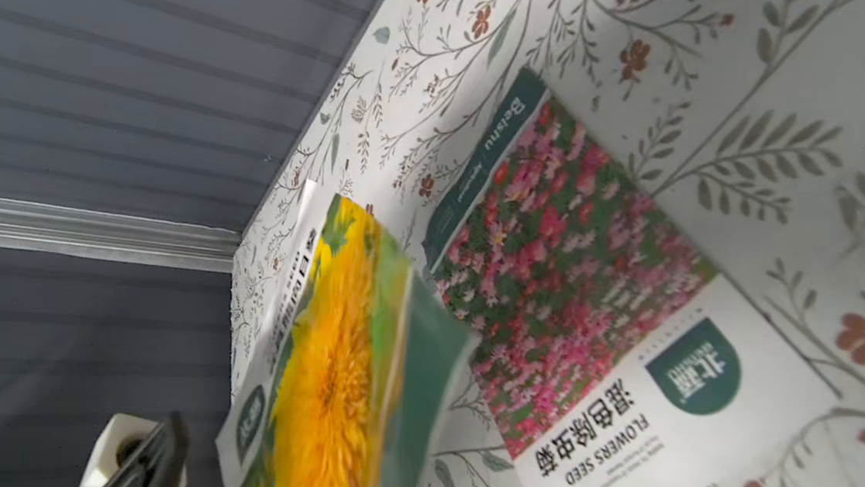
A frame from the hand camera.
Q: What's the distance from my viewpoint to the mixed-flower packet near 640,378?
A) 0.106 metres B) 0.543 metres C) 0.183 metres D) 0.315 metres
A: C
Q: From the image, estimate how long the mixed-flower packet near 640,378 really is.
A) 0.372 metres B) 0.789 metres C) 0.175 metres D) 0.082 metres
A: C
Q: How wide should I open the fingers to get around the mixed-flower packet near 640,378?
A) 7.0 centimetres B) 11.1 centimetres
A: B
